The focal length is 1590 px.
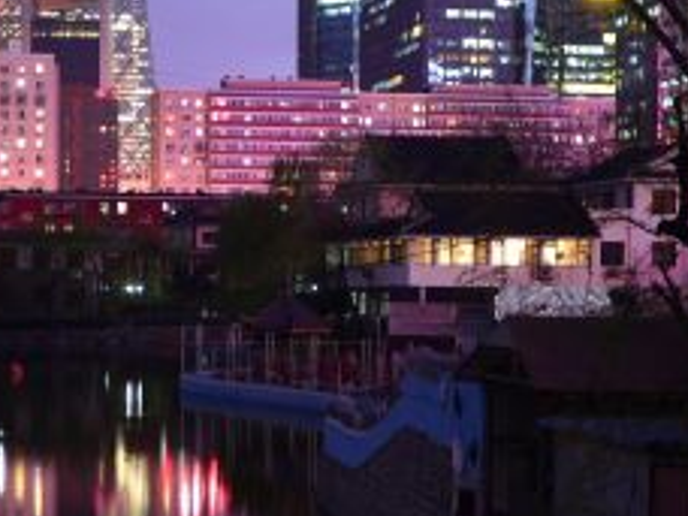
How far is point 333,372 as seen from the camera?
56.2 m

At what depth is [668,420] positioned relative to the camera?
17.5m

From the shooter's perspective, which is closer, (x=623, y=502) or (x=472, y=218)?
(x=623, y=502)

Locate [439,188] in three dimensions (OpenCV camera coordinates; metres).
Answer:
(3.88, -2.86, 66.56)

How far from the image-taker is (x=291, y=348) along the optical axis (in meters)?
59.9

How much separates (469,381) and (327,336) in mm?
49714

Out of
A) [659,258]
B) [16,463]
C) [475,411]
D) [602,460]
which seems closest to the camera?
[659,258]

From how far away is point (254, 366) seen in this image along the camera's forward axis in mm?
63848

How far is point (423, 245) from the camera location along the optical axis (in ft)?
231

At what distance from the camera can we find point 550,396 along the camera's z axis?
20.0 m

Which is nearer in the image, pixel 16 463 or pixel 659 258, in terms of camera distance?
pixel 659 258

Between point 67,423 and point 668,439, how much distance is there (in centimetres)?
3741

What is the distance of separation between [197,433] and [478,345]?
2826 centimetres

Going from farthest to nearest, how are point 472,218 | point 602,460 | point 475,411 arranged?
point 472,218, point 475,411, point 602,460

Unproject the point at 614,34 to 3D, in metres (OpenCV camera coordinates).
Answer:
(2.59, -2.15, 15.74)

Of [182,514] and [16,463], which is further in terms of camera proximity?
[16,463]

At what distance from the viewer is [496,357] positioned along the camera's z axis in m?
21.4

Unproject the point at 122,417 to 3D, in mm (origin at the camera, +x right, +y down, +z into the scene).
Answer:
(-7620, 5507, 54115)

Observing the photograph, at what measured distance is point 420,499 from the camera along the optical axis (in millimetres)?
24413

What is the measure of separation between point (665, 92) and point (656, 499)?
414cm

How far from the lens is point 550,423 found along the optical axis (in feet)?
60.5

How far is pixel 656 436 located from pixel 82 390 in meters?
51.1

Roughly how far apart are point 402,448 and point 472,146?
2217 inches
